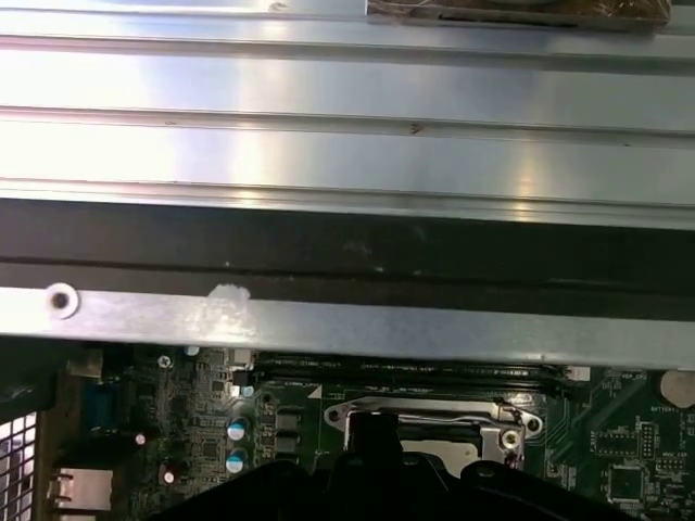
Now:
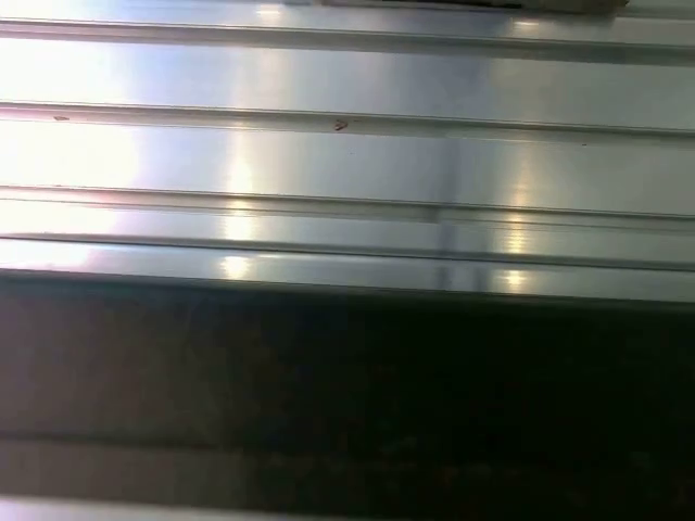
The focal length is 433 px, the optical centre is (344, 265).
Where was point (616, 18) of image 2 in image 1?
[656, 36]
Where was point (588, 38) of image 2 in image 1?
[630, 53]
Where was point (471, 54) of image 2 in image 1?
[528, 67]
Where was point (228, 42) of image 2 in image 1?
[315, 55]
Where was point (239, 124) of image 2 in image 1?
[326, 127]
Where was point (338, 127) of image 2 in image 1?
[413, 131]
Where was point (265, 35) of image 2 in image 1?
[348, 48]
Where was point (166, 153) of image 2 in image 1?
[262, 152]
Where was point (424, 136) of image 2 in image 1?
[487, 139]
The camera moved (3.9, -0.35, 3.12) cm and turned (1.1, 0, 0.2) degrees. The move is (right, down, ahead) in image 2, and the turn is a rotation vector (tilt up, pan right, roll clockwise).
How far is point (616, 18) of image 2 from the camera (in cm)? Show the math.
Match in image 1: (656, 36)
Lens distortion: small
Without the rotation = (656, 36) rotated by (-1.1, 0, -0.2) degrees = (652, 45)
Parallax in x = 652 - 616 = 36 px
Pixels from centre = 652 - 344 = 308 px
Depth = (focal length · move right - pixels from centre · move ahead) / parallax = (433 · 3.9 - 308 · 3.12) / 36 = (1688.7 - 960.96) / 36 = 727.74 / 36 = 20.2 cm
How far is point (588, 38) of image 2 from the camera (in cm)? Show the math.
Match in image 1: (630, 53)
Lens distortion: small
Without the rotation = (630, 53) rotated by (-1.1, 0, -0.2) degrees = (627, 62)
Parallax in x = 627 - 588 = 39 px
Pixels from centre = 627 - 344 = 283 px
Depth = (focal length · move right - pixels from centre · move ahead) / parallax = (433 · 3.9 - 283 · 3.12) / 39 = (1688.7 - 882.96) / 39 = 805.74 / 39 = 20.7 cm
